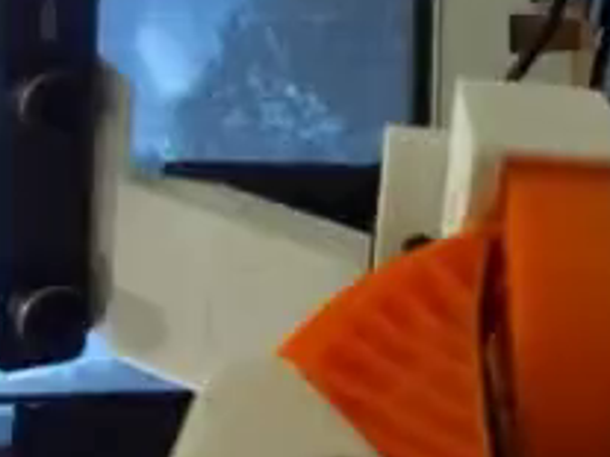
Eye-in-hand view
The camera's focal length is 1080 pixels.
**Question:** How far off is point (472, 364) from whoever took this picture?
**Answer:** Looks like 13.2cm.

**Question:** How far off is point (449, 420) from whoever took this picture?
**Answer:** Looks like 12.4cm.

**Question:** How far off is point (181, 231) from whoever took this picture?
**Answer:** Looks like 31.1cm.

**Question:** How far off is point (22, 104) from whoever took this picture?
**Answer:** Looks like 31.2cm.

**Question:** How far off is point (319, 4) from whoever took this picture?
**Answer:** Looks like 182.1cm.

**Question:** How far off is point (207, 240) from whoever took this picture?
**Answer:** Looks like 30.7cm.

